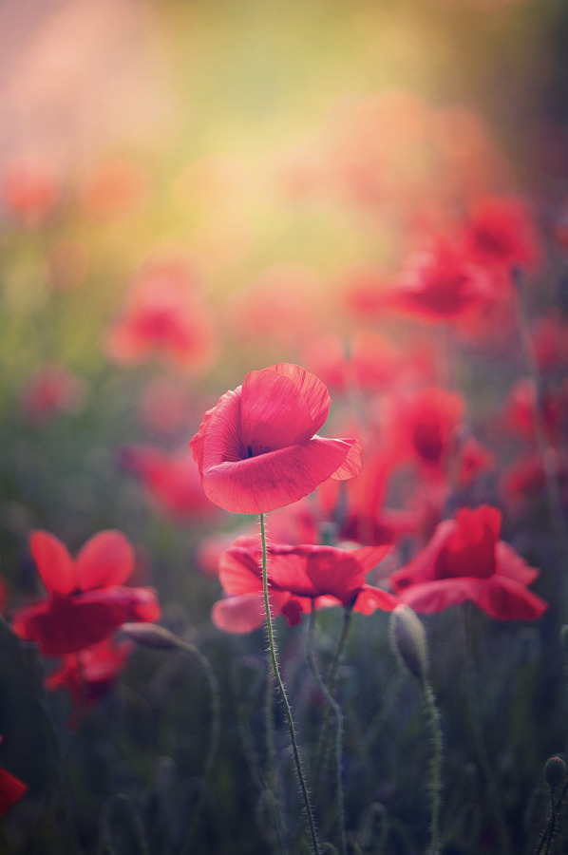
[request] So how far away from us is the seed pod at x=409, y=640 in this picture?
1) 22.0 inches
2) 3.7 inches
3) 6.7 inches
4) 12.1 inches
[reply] 4)
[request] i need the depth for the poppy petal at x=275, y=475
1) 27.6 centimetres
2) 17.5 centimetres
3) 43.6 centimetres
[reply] 1)
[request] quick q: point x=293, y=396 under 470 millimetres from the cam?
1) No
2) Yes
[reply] 2)
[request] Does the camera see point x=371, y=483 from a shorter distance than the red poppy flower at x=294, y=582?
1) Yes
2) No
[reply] 2)
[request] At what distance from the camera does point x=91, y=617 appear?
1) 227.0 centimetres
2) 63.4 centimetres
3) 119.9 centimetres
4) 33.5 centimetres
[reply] 4)
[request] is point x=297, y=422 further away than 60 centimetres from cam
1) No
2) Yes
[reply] 1)
